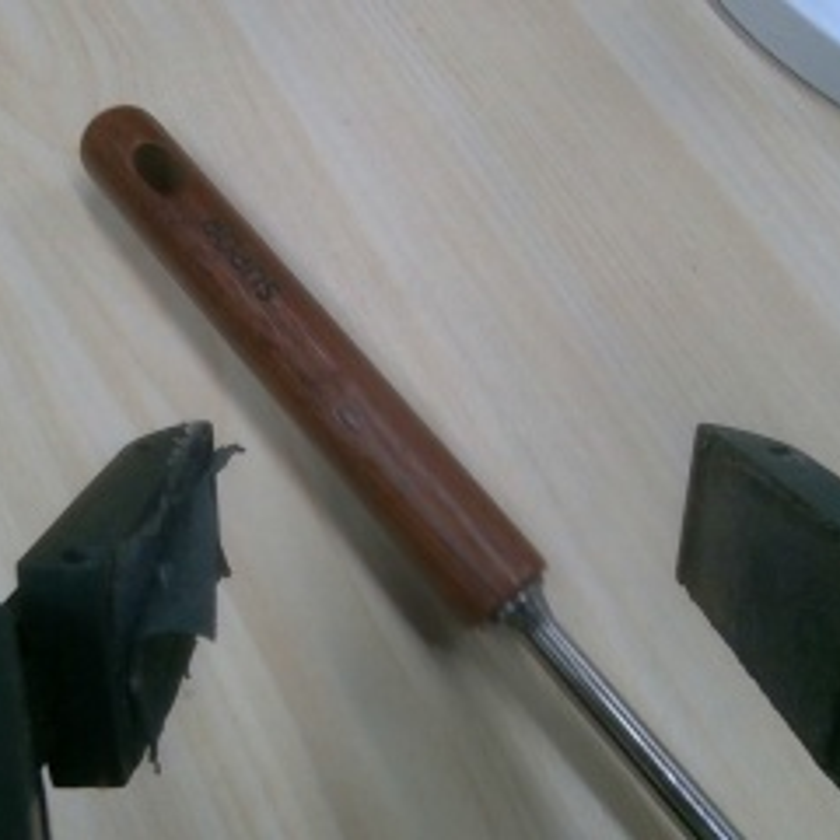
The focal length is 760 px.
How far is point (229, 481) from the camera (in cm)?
14.2
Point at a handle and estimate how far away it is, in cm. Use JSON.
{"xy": [421, 491], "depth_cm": 12.7}
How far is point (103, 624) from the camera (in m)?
0.065
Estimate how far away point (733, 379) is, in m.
0.157
